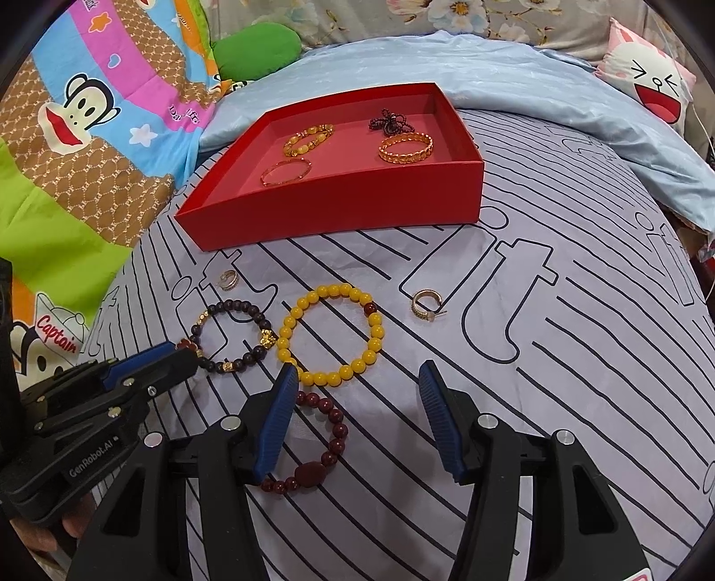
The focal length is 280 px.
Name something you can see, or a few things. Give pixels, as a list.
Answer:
- maroon bracelet [320, 442]

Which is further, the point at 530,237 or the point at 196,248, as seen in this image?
the point at 196,248

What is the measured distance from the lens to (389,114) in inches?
10.98

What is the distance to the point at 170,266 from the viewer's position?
0.783 ft

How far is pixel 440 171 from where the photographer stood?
144 millimetres

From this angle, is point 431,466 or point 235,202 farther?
point 235,202

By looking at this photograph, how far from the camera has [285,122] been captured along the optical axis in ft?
1.072

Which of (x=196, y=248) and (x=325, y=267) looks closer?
(x=325, y=267)

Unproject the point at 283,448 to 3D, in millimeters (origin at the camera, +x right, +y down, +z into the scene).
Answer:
(-40, 78, 128)

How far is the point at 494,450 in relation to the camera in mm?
62

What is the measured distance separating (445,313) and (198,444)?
13.4cm

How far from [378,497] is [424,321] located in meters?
0.096

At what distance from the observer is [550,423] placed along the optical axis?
10.3cm

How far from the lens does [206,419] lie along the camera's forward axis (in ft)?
0.472

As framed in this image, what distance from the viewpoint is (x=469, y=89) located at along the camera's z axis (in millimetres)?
271

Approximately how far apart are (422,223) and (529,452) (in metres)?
0.156

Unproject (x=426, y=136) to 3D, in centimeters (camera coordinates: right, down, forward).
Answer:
(7.0, -17.1, 24.4)

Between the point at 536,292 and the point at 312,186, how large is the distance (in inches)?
6.01
